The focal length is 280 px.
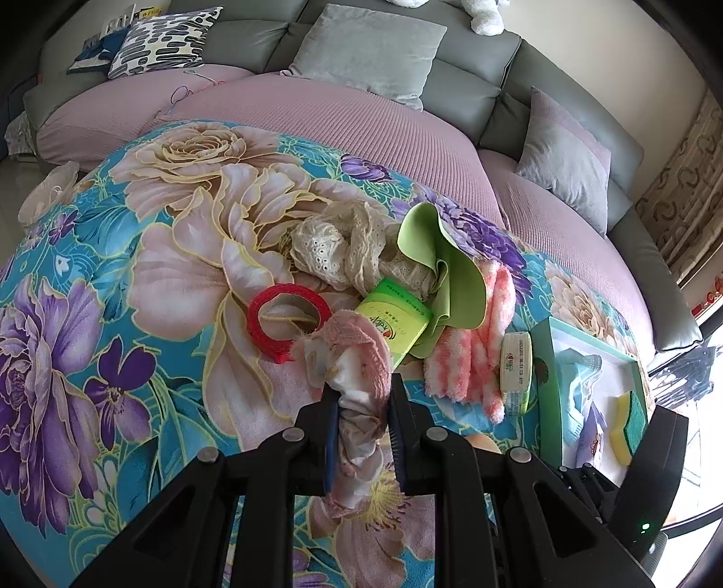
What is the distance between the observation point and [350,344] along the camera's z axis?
0.11 metres

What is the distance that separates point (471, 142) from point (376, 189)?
24.42 inches

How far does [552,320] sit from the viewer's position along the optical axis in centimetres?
24.7

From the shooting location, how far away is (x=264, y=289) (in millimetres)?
198

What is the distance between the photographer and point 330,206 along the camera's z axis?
243 mm

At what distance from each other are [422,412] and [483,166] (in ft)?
2.62

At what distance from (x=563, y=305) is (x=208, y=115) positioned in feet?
2.12

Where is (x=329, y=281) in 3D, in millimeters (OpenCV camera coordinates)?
(-24, -23, 211)

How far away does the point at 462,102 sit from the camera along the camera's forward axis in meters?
0.66

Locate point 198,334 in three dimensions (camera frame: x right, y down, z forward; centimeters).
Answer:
(-11.1, 1.6, 16.6)

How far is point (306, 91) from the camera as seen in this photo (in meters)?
0.47

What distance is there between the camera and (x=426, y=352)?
19.9 cm

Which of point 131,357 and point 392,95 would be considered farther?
point 392,95

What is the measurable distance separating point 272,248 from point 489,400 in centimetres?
20.8

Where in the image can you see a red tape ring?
[284,316]

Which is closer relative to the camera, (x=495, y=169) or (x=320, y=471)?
(x=320, y=471)

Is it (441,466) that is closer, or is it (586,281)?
(441,466)
